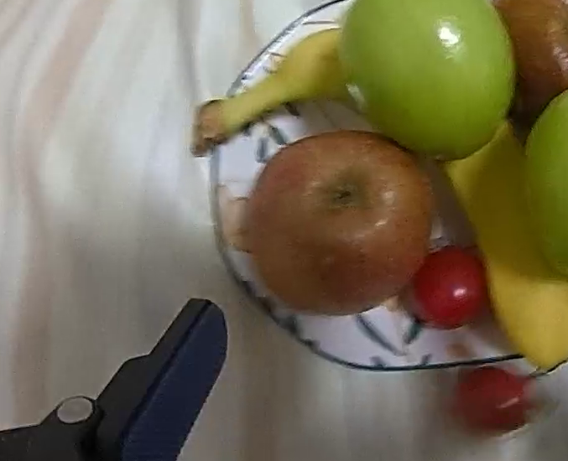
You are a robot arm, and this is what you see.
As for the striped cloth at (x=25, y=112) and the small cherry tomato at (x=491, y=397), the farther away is the striped cloth.
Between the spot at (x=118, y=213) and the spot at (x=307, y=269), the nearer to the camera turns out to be the spot at (x=307, y=269).
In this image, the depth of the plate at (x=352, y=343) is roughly 181 millimetres.
